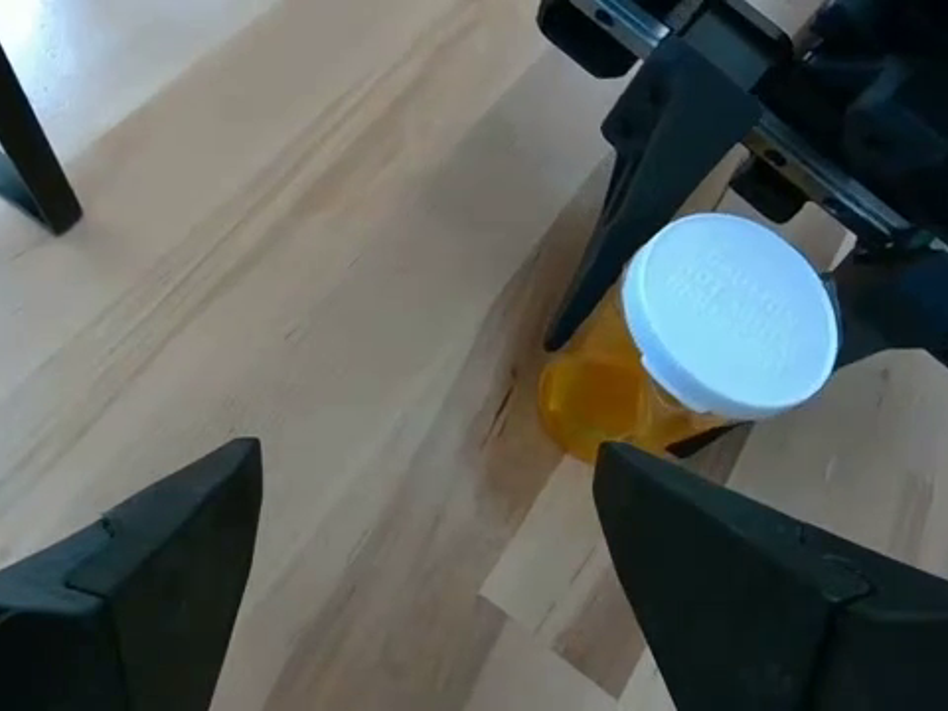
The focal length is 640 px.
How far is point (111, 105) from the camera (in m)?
0.215
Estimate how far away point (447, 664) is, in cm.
16.3
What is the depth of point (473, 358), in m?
0.196
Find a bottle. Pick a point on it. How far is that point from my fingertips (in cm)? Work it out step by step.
Where the fingertips would meet: pixel (442, 473), depth ≈ 11.0 cm
Bottle: pixel (702, 348), depth ≈ 12.4 cm
Forward = object depth - fingertip depth = 12.4 - 11.0 = 1.4 cm
Right of the fingertips ≈ 5.2 cm
Down from the fingertips ≈ -2.2 cm
Total distance = √(forward² + right² + down²) = √(1.4² + 5.2² + (-2.2)²) = 5.8 cm
